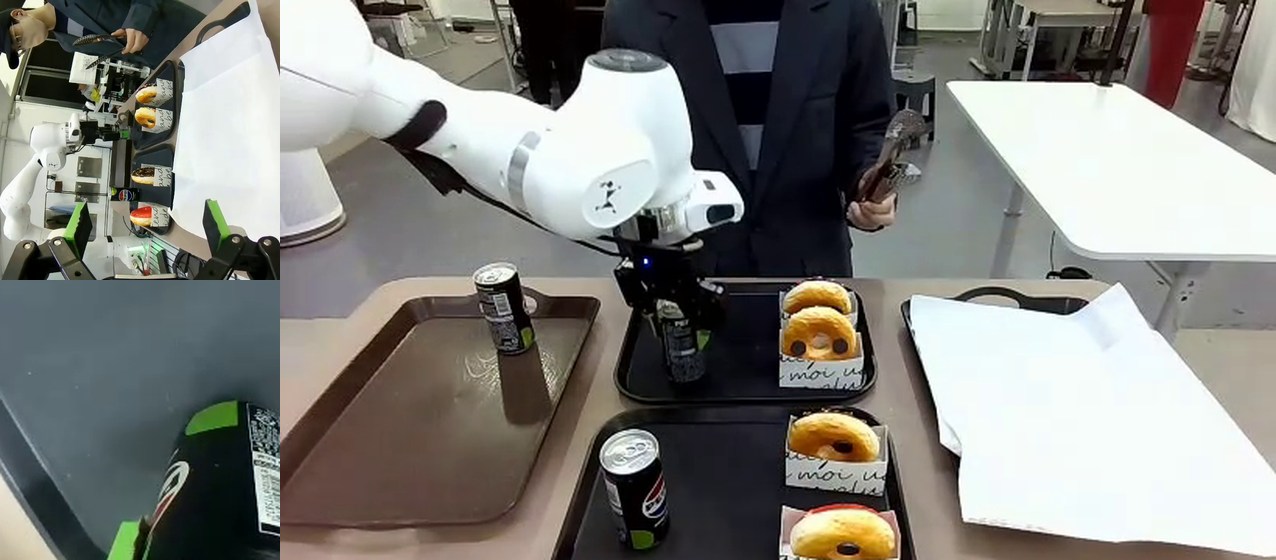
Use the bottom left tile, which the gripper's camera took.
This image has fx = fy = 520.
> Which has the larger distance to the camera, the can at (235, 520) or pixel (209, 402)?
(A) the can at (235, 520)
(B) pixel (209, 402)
(B) pixel (209, 402)
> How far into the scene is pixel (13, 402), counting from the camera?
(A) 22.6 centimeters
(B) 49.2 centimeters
(A) 22.6 centimeters
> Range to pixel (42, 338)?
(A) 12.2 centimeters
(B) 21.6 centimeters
(B) 21.6 centimeters
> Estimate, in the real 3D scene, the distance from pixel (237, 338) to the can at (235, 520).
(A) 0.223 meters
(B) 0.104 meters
(B) 0.104 meters
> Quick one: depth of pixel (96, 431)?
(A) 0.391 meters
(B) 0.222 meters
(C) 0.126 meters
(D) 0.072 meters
(B) 0.222 meters
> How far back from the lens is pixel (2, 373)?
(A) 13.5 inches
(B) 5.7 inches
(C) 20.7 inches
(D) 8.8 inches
(D) 8.8 inches
